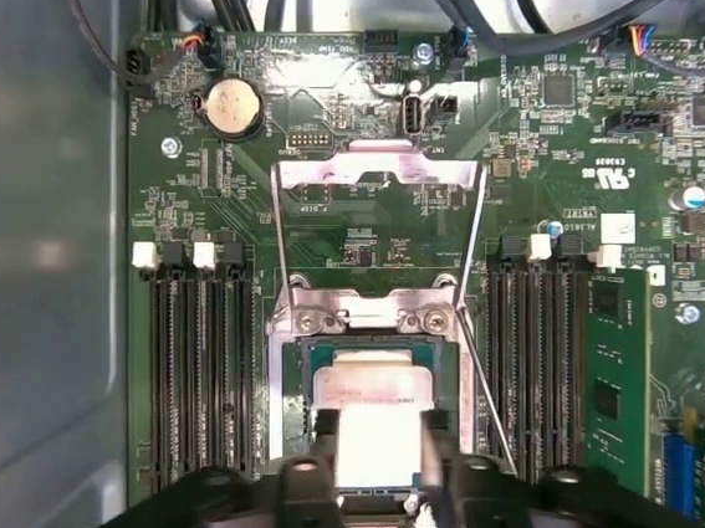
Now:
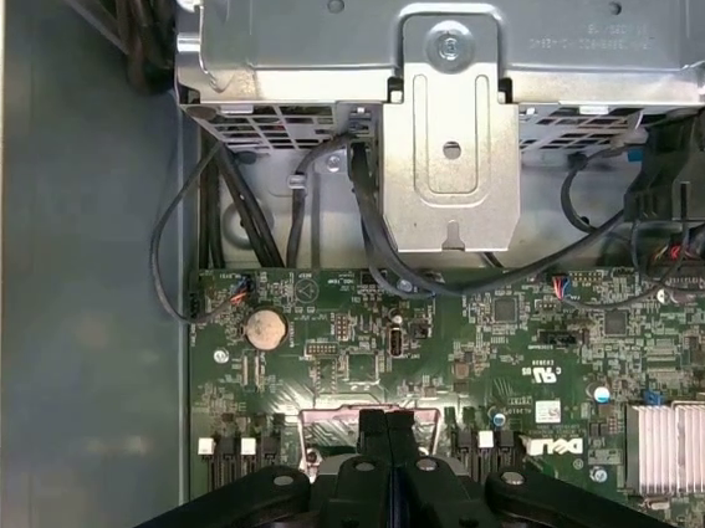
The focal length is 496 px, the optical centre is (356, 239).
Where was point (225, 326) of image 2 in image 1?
[178, 108]
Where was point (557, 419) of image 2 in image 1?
[630, 238]
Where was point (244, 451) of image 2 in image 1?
[199, 262]
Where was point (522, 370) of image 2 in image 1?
[583, 172]
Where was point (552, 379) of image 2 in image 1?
[623, 184]
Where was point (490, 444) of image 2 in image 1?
[546, 251]
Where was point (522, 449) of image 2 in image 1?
[589, 265]
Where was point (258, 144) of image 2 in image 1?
out of view
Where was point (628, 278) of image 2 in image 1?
out of view
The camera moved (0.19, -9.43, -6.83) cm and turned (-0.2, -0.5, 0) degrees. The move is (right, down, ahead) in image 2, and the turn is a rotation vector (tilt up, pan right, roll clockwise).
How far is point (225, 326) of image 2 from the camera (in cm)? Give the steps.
In image 1: (178, 108)
Lens distortion: small
With the camera's turn undone = (178, 108) rotated by (0.2, 0.5, 0) degrees = (183, 107)
Parallax in y = 107 - 326 = -219 px
Pixels from centre = 107 - 239 = -132 px
Depth = (focal length * move down - pixels from centre * move ahead) / parallax = (496 * (-9.43) - (-132) * (-6.83)) / (-219) = (-4677.28 - 901.56) / (-219) = -5578.84 / (-219) = 25.5 cm
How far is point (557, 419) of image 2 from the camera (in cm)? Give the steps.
In image 1: (630, 238)
Lens distortion: small
With the camera's turn undone = (630, 238) rotated by (0.2, 0.5, 0) degrees = (636, 236)
Parallax in y = 236 - 419 = -183 px
Pixels from centre = 236 - 239 = -3 px
Depth = (focal length * move down - pixels from centre * move ahead) / parallax = (496 * (-9.43) - (-3) * (-6.83)) / (-183) = (-4677.28 - 20.49) / (-183) = -4697.77 / (-183) = 25.7 cm
